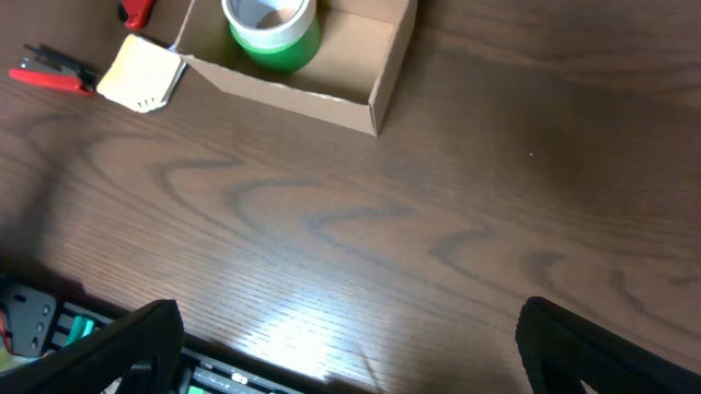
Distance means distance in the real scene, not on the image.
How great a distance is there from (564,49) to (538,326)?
38.8 centimetres

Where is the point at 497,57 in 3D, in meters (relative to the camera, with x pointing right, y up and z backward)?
(0.162, 0.149, -0.380)

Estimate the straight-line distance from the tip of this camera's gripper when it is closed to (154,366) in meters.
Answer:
0.048

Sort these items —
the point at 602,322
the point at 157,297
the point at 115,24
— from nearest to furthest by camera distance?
1. the point at 602,322
2. the point at 157,297
3. the point at 115,24

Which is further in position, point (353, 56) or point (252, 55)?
point (353, 56)

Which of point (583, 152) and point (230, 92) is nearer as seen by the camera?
point (583, 152)

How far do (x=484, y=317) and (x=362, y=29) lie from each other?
338 mm

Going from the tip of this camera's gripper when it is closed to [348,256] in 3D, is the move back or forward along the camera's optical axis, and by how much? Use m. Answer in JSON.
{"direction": "forward", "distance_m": 0.283}

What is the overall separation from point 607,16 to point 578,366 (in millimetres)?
437

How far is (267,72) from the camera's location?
410 mm

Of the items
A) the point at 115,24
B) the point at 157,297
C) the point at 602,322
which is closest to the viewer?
the point at 602,322

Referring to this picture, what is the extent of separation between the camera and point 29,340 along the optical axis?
37.3cm

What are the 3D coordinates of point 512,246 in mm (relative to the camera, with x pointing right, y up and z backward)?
(166, -52, -358)

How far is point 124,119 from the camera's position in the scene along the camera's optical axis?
429mm

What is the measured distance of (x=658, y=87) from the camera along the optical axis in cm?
35.6

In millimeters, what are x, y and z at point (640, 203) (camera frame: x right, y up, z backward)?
(289, -7, -347)

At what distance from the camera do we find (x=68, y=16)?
0.455 meters

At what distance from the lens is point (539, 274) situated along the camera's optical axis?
0.351 metres

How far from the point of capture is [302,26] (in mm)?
327

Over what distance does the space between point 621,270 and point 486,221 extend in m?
0.134

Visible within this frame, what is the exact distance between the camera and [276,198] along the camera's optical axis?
0.395m

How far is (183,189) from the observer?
41.0 cm

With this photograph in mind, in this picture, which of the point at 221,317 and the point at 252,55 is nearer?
the point at 252,55

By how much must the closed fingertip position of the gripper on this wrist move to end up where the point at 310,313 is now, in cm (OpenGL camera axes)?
(-3.9, -9.0, -28.1)

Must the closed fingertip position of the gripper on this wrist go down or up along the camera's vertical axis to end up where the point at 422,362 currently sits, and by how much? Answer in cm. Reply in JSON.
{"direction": "down", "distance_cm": 13.4}

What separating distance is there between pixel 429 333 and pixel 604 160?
0.813ft

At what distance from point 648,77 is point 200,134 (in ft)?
1.588
